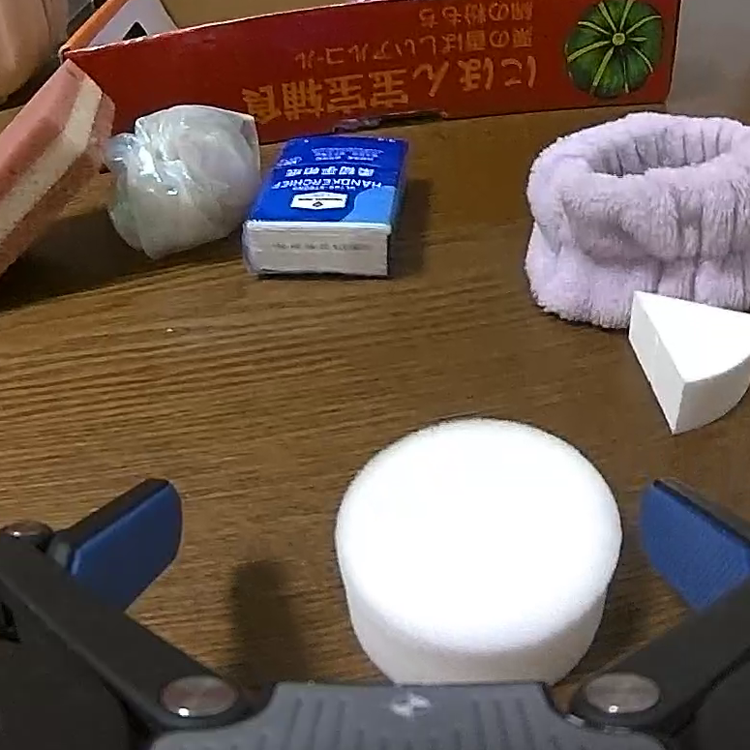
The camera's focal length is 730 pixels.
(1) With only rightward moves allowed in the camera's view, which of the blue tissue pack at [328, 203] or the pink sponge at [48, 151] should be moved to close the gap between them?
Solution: The pink sponge
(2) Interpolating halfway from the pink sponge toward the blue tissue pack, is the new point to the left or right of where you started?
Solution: Right
